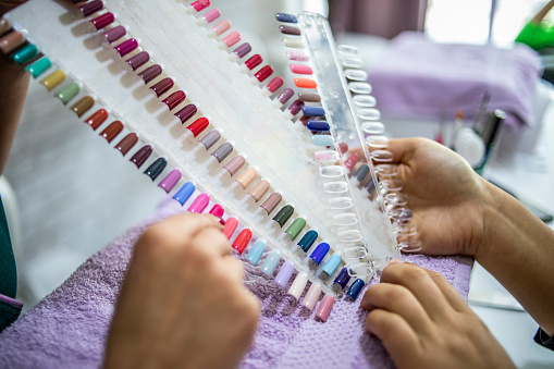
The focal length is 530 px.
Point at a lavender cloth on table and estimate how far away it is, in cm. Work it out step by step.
Position in the image: (455, 80)
Edges: (370, 75), (536, 84)
Span in the image = √((536 − 370)² + (84 − 75)²) = 166 px
Real span ≈ 33.0 cm
Depth = focal length × real span / span in the image = 530 × 33.0 / 166 = 105.4 cm
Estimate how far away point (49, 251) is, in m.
0.855
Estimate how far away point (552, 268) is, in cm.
54.9
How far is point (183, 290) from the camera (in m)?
0.400
